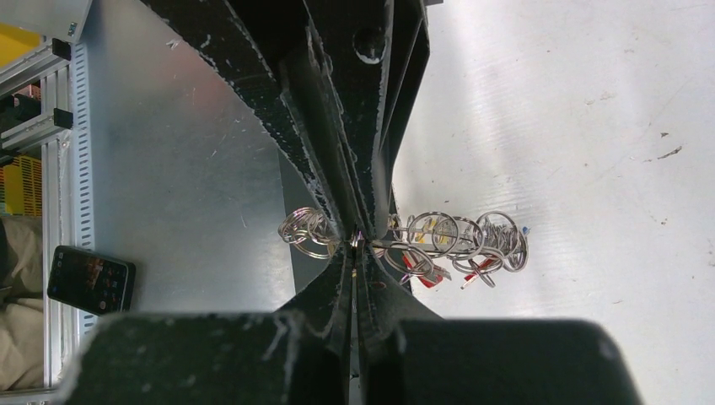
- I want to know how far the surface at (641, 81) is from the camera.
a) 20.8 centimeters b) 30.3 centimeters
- b) 30.3 centimeters
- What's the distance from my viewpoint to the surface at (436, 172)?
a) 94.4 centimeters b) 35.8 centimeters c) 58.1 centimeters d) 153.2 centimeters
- b) 35.8 centimeters
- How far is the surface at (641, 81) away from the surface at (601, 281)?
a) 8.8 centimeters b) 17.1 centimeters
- b) 17.1 centimeters
